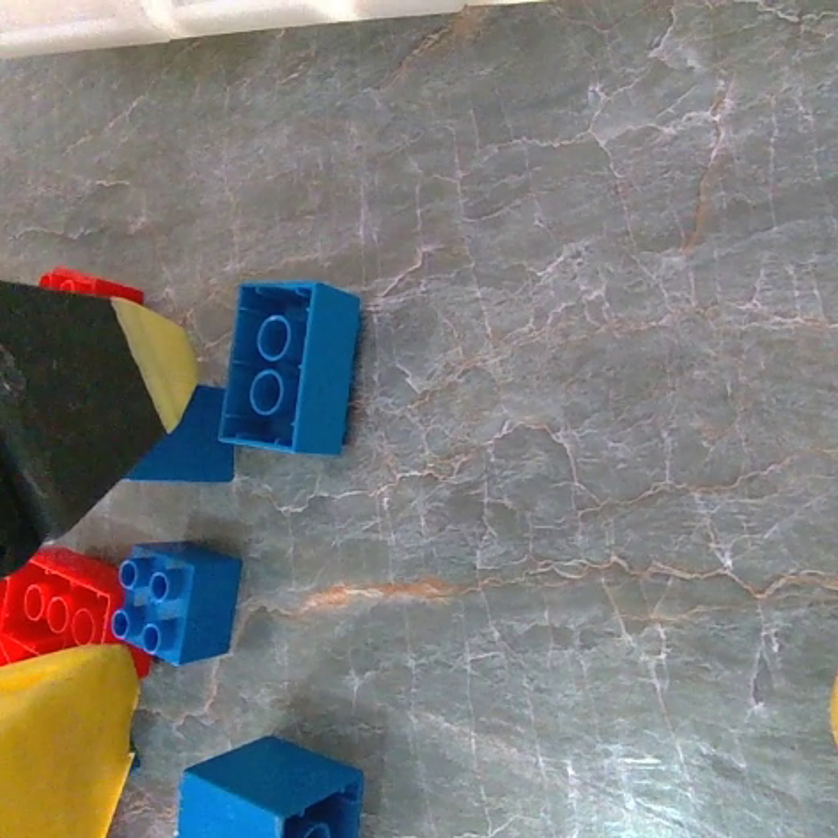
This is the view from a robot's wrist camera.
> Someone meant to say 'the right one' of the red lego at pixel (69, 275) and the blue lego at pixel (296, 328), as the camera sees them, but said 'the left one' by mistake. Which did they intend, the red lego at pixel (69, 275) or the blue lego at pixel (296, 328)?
the blue lego
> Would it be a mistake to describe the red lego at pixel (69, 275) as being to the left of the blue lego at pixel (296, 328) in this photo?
no
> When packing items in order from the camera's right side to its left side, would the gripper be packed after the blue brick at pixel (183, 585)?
no
